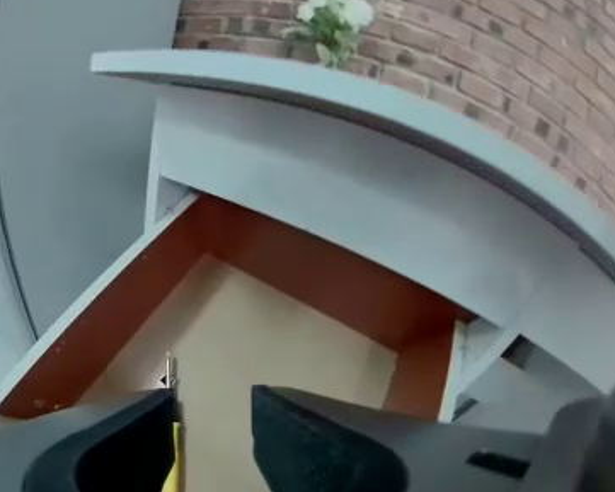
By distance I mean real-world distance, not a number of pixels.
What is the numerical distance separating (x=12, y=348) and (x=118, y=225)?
0.504m

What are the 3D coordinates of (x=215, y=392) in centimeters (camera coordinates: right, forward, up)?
(-8.2, 21.6, -14.5)

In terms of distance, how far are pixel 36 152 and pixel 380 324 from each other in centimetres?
64.1

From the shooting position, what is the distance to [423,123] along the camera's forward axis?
10.7 cm

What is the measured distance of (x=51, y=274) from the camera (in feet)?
1.342

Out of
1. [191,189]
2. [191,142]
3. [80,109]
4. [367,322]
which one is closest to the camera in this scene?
[191,142]

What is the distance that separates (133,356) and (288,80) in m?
0.274

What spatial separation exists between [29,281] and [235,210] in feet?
1.810

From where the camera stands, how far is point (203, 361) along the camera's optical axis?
0.230 meters

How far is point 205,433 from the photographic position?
0.189 meters

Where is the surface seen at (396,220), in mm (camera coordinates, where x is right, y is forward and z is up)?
(58, 177, 17)

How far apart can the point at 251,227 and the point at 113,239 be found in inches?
23.57

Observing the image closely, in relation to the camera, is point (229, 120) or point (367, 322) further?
point (367, 322)

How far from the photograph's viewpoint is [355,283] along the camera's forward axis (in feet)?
0.879

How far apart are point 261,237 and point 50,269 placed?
56.2cm

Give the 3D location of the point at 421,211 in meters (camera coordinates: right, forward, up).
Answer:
(0.073, 0.171, 0.022)

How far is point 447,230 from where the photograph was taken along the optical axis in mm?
171

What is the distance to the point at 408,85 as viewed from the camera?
0.600 m

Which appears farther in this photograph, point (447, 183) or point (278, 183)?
point (278, 183)

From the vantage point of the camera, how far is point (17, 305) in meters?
0.324

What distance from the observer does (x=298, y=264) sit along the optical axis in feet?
0.916

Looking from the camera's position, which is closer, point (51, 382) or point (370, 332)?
point (51, 382)

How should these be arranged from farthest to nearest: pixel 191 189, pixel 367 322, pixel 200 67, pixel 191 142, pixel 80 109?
pixel 80 109
pixel 367 322
pixel 191 189
pixel 191 142
pixel 200 67
